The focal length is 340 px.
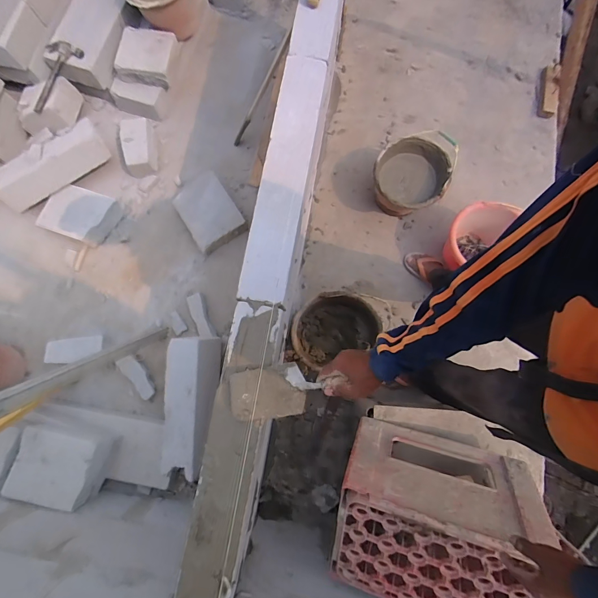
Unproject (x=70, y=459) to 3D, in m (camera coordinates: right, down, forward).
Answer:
(-0.702, 0.492, 1.030)

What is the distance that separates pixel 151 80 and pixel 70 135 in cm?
40.8

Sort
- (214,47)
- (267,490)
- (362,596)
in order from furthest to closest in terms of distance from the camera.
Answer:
(214,47) → (267,490) → (362,596)

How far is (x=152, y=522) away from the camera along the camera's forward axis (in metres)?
1.031

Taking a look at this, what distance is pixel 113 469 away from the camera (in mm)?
1104

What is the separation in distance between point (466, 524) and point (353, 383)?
43.6cm

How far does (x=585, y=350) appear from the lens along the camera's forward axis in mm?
525

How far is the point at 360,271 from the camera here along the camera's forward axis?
1.379 metres

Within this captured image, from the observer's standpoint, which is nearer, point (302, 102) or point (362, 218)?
point (302, 102)

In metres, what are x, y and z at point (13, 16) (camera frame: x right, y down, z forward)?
(-1.047, -1.038, 1.231)

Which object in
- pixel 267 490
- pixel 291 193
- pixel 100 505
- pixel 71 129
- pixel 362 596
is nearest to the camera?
pixel 291 193

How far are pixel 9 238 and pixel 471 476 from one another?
1911 millimetres

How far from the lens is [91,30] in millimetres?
1317

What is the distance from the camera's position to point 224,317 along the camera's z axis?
4.548ft

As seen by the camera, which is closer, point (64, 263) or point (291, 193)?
point (291, 193)

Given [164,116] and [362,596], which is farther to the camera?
[164,116]

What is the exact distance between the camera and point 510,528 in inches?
28.06

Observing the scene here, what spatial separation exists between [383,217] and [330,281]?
1.185ft

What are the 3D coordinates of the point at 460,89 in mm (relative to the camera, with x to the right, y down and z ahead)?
(754, -978, 1562)

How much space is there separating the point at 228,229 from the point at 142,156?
0.475m

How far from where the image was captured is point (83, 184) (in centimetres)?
139.2

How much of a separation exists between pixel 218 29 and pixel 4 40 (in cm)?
86.2

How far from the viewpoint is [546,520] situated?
2.349 feet
